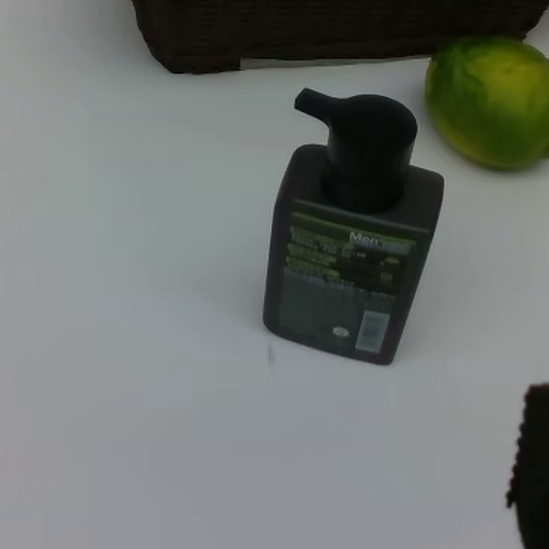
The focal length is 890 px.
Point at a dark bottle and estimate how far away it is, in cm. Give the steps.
Position in the image: (357, 213)
Edge pixels: (274, 209), (431, 240)
Size in pixels = √((431 - 274)² + (240 - 209)²) = 160 px
Physical size ≈ 6.1 cm
Depth = focal length · physical size / size in pixels = 890 · 6.1 / 160 = 33.9 cm
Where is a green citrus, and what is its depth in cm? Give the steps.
Position in the image: (502, 102)
Edge pixels: (499, 39), (499, 168)
Size in pixels = 168 - 39 = 129 px
Physical size ≈ 6.8 cm
Depth = focal length · physical size / size in pixels = 890 · 6.8 / 129 = 46.9 cm
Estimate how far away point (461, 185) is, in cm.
48.5
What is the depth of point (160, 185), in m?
0.482
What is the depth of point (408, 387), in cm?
40.7
